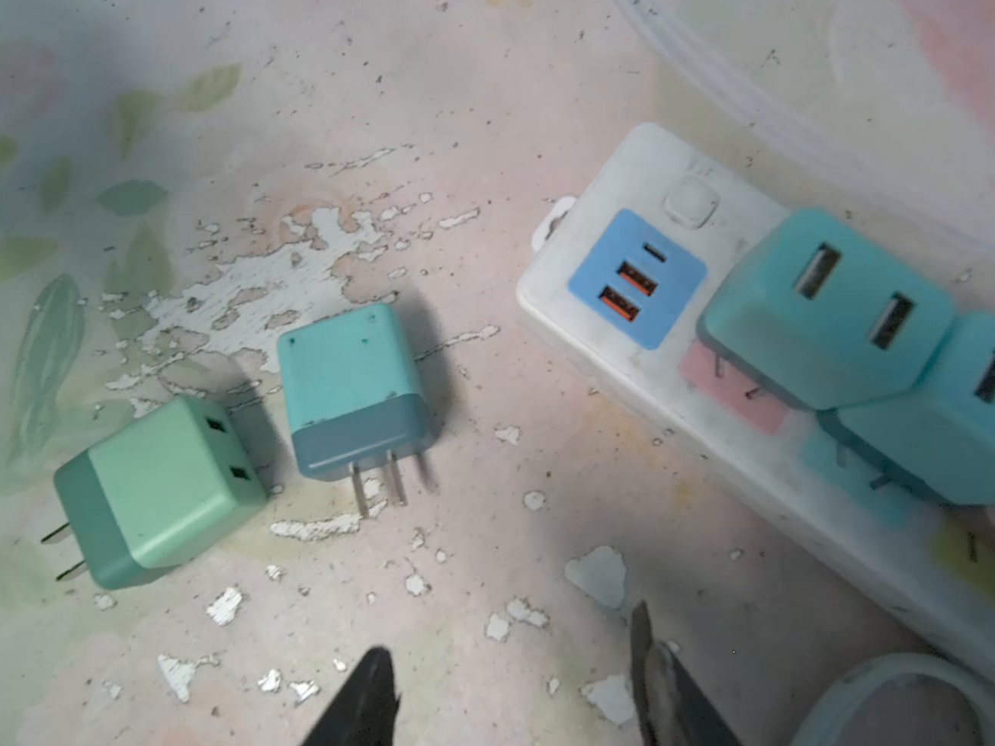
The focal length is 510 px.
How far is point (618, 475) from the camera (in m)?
0.183
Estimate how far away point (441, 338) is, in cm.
19.5
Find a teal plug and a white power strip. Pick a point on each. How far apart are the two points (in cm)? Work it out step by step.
Teal plug: at (158, 488), depth ≈ 15.8 cm
White power strip: at (825, 497), depth ≈ 15.1 cm
Difference in the image plane ≈ 20.0 cm
Depth difference = 15.8 − 15.1 = 0.7 cm
Straight-line distance = √(difference in the image plane² + depth difference²) = √(20.0² + 0.7²) = 20.0 cm
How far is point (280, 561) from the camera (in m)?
0.178
